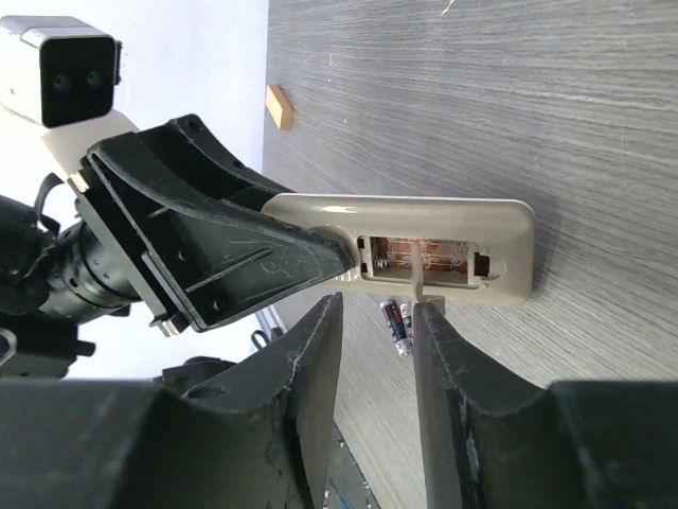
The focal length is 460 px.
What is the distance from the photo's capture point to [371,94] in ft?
1.14

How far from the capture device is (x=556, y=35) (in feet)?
0.60

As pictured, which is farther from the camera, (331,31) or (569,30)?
(331,31)

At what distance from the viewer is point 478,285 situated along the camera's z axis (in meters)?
0.20

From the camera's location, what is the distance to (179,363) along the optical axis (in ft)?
2.78

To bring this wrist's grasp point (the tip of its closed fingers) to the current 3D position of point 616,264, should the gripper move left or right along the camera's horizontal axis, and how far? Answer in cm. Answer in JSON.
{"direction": "right", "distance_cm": 9.4}

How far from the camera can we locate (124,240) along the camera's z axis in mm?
224

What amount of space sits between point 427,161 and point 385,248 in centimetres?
9.4

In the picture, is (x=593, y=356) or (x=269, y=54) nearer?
(x=593, y=356)

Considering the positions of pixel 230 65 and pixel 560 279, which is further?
pixel 230 65

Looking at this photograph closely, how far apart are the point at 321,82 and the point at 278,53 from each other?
0.17 meters

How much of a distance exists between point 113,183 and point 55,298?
0.11 metres

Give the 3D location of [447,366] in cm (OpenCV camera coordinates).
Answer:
(2.1, 2.1, 8.6)

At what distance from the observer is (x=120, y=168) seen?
0.677ft

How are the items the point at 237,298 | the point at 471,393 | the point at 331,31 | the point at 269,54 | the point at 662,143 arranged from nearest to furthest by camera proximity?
the point at 471,393
the point at 662,143
the point at 237,298
the point at 331,31
the point at 269,54

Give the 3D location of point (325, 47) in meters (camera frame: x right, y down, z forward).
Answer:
(-0.011, -0.191, 0.426)

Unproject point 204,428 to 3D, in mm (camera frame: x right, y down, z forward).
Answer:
(-13, 17, 47)

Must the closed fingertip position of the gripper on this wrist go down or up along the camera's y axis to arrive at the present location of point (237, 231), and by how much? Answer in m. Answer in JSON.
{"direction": "up", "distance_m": 0.028}

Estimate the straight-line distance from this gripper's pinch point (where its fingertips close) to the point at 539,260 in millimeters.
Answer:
95

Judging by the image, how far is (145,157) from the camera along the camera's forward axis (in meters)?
0.22

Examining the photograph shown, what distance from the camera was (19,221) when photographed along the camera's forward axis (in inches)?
10.21

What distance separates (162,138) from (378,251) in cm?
12.9

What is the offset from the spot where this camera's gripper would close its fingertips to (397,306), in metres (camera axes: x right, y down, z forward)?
(0.030, 0.020, 0.174)

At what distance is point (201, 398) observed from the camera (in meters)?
0.07

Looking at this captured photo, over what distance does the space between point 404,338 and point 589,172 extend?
0.17 m

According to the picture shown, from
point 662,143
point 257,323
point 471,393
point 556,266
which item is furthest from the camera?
point 257,323

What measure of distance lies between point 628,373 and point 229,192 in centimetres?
20.4
